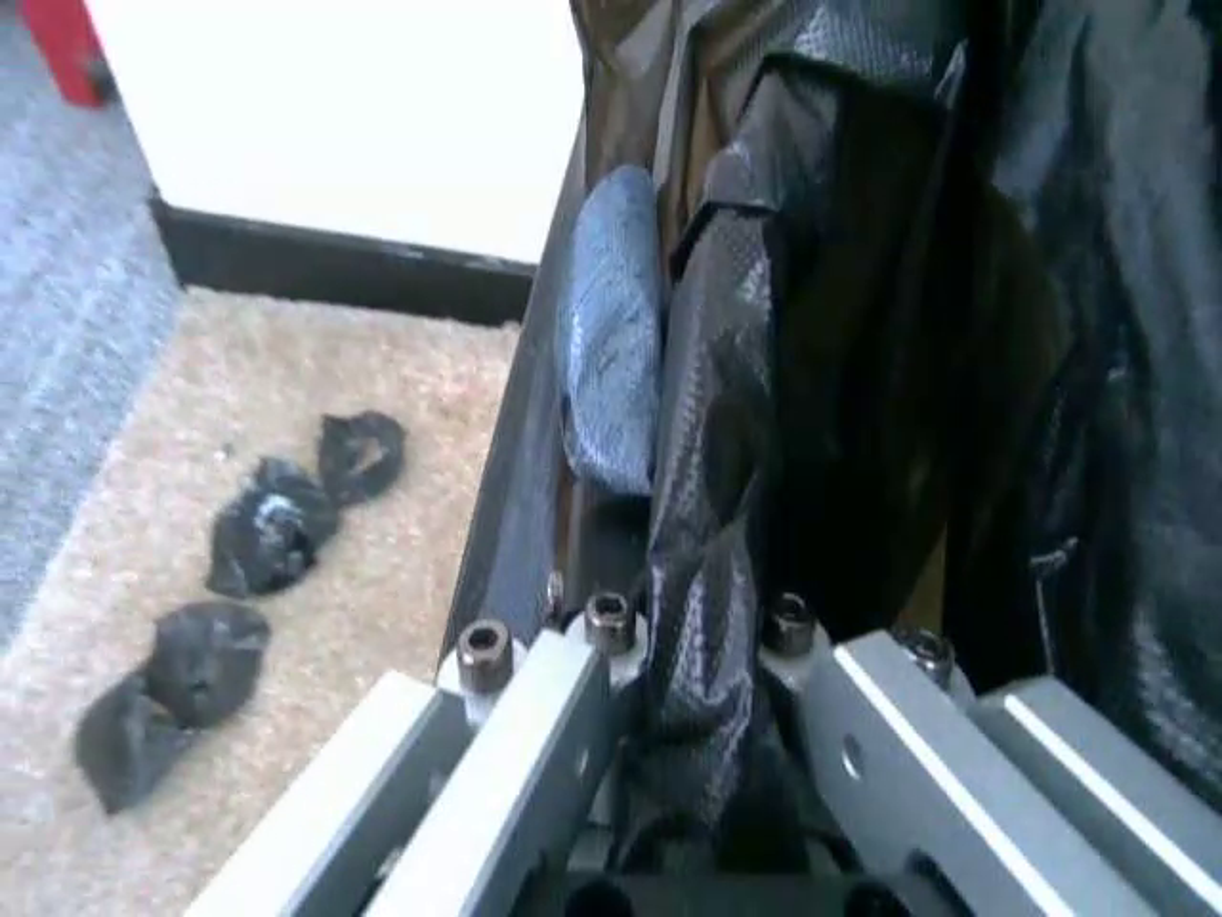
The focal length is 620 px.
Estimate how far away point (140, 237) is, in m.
0.526
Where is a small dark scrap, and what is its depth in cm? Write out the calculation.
Position in the image: (358, 447)
Edges: (319, 459), (403, 459)
Apparent size = 403 - 319 = 84 px
Actual size ≈ 5.9 cm
Depth = focal length · actual size / apparent size = 620 · 5.9 / 84 = 43.5 cm
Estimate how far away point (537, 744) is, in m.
0.073
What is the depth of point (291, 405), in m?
0.462
